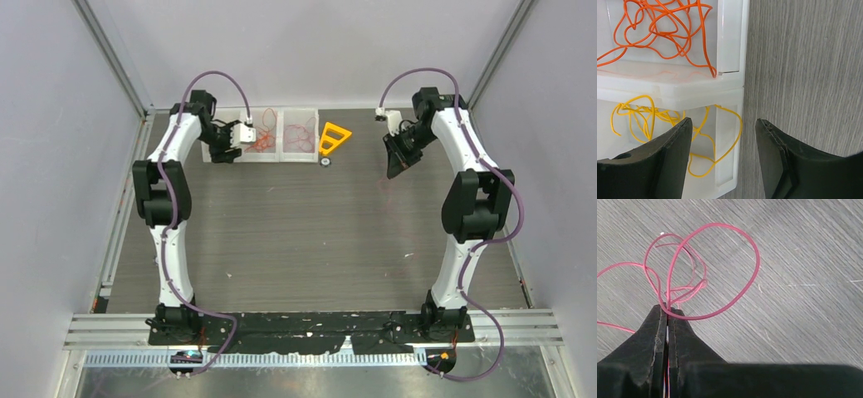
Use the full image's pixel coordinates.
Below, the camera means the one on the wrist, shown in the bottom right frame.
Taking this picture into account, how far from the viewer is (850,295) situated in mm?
260

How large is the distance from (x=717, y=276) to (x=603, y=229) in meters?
0.11

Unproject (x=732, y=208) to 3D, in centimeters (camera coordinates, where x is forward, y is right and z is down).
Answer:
(24.0, 0.1, -7.1)

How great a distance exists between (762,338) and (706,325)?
0.05 meters

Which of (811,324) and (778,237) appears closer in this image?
(778,237)

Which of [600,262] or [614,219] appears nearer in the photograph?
[614,219]

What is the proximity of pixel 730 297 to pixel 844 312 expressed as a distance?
9.3 centimetres

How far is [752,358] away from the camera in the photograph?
31.0 centimetres

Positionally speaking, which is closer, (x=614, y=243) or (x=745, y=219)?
(x=745, y=219)

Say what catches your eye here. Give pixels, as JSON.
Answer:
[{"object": "red cable", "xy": [687, 273]}]

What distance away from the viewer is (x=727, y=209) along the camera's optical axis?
0.791ft

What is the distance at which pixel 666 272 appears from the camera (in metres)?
0.28

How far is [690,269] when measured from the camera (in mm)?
274

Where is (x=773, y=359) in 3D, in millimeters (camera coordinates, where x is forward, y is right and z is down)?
(307, 39, 58)

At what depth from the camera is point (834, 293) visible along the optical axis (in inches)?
10.30

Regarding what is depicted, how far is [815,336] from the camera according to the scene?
284mm

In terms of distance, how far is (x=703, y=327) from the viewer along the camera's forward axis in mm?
303

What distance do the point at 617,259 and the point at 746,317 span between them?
0.13m
